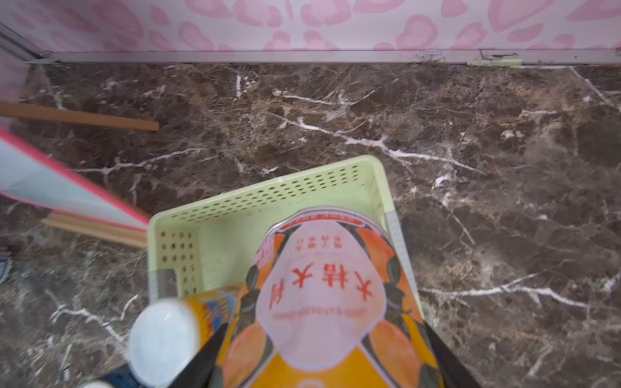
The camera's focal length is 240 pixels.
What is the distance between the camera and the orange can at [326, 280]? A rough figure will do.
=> 7 centimeters
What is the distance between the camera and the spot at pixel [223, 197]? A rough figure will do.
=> 30 centimeters
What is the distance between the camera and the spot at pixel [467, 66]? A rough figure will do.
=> 36 centimeters
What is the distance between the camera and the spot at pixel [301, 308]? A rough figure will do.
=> 6 centimeters
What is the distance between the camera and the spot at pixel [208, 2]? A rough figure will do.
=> 38 centimeters
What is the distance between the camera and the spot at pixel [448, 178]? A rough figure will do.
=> 33 centimeters
